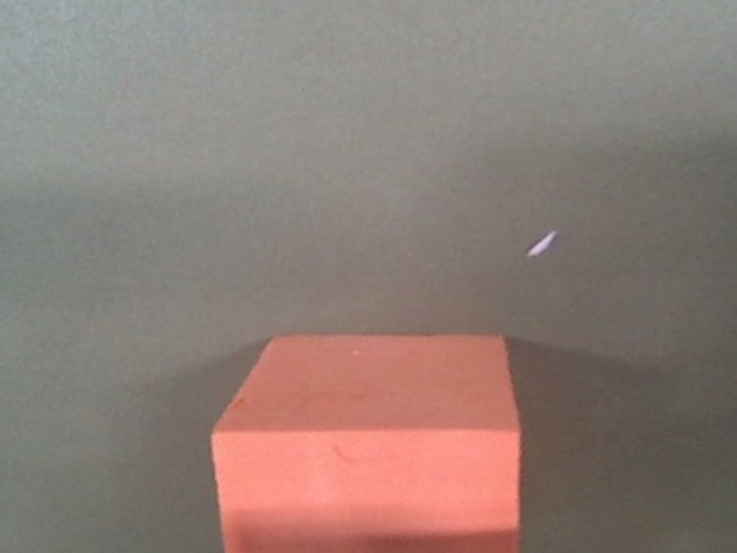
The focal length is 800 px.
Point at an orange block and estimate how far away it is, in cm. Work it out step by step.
Pixel: (368, 450)
Opposite edges: (221, 504), (517, 504)
Apparent span = 517 - 221 = 296 px
True span ≈ 5.9 cm
Distance = focal length * true span / apparent span = 800 * 5.9 / 296 = 15.9 cm
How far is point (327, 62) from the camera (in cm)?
19.3
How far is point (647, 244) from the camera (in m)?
0.20
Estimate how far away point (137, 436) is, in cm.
22.3
